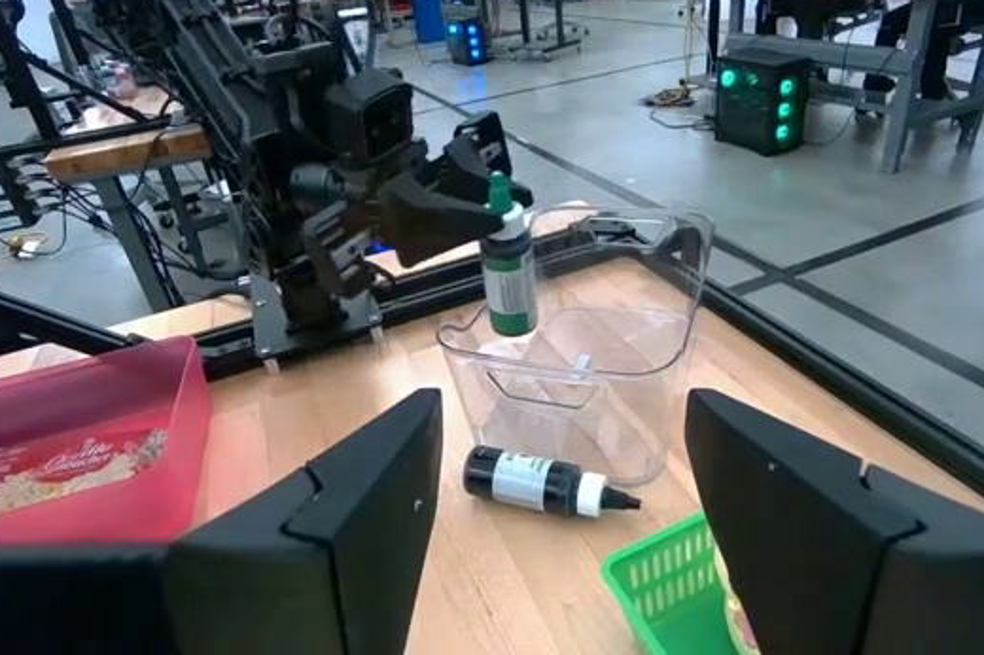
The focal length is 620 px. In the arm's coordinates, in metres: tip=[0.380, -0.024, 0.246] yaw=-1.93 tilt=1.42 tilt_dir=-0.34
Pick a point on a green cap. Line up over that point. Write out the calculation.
Green cap: at (500, 194)
Where the gripper would land: below the picture
Gap right in the picture ≈ -0.026 m
Gap up in the picture ≈ 0.285 m
Picture right, in the arm's axes = (cos(yaw), sin(yaw)) = (cos(-1.93), sin(-1.93)) = (-0.352, -0.936)
Picture up, in the arm's axes = (-sin(yaw), cos(yaw)) = (0.936, -0.352)
Move = gap right × picture right + gap up × picture up = -0.026 × (-0.352, -0.936) + 0.285 × (0.936, -0.352) = (0.276, -0.076) m
New position = tip + move = (0.380, -0.024) + (0.276, -0.076) = (0.656, -0.100) m
Length of the move = √(0.276² + (-0.076)²) = 0.286 m
Lined up already (within 0.02 m)? 0.286 ≥ 0.02, so no
